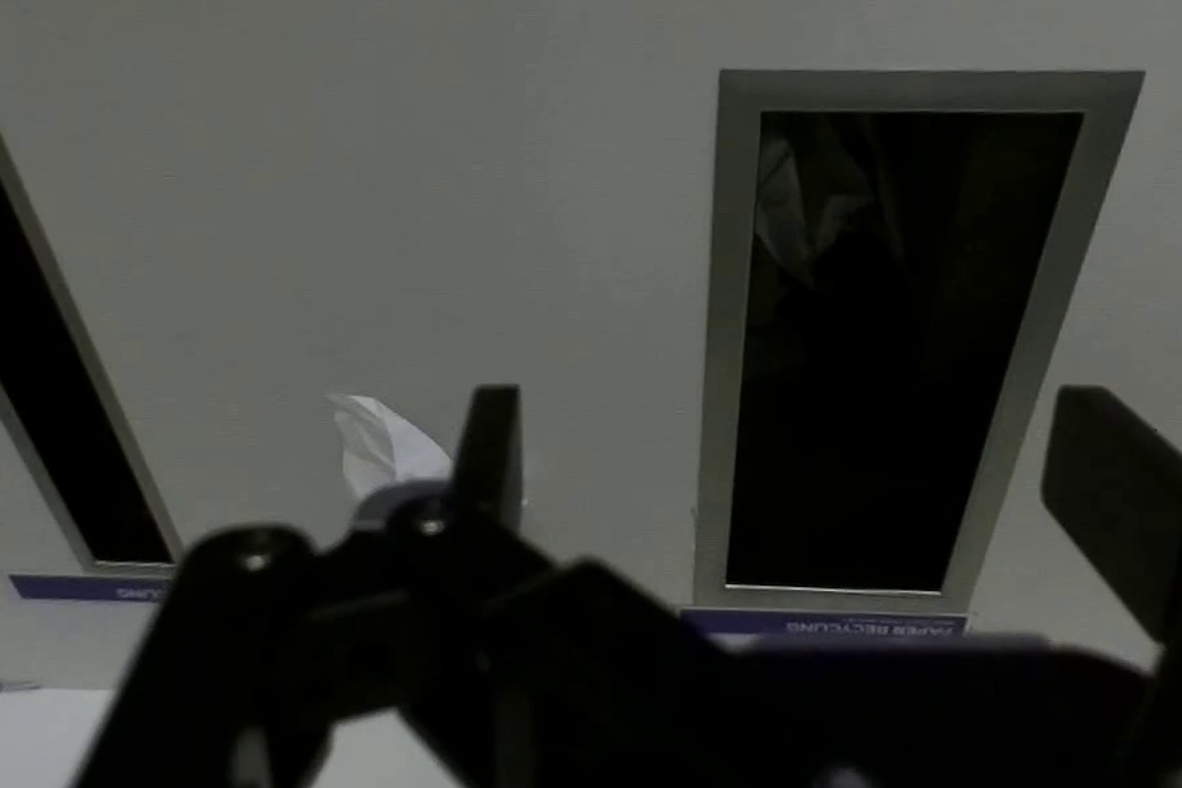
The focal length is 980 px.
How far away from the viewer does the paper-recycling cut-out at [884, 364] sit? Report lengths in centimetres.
Approx. 46.9 cm
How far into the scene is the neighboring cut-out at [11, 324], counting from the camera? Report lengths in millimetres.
Approx. 484 mm
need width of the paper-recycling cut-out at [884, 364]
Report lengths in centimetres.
Approx. 16.2 cm
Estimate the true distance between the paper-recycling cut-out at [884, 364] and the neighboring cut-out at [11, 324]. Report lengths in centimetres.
Approx. 42.9 cm
